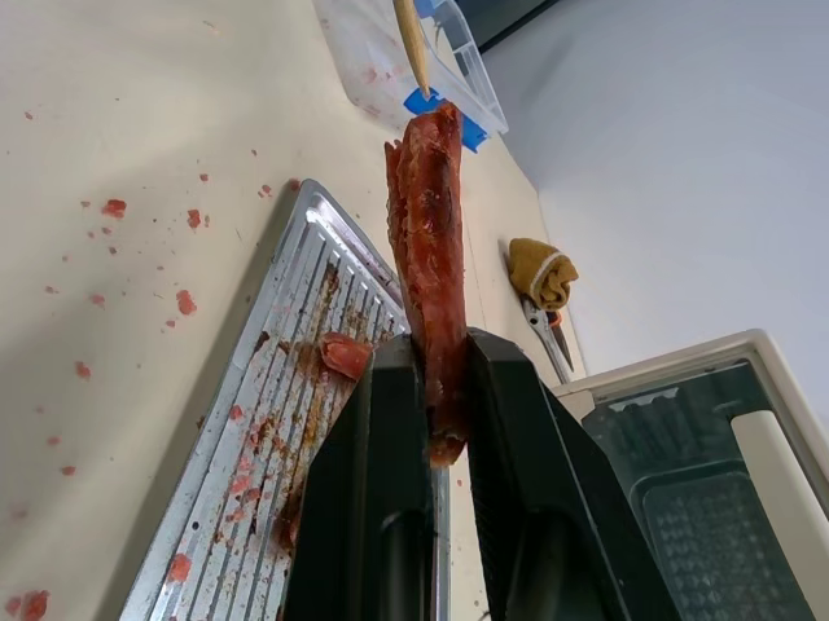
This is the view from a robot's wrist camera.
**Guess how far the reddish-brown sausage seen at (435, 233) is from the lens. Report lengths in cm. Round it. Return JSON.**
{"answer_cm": 9}

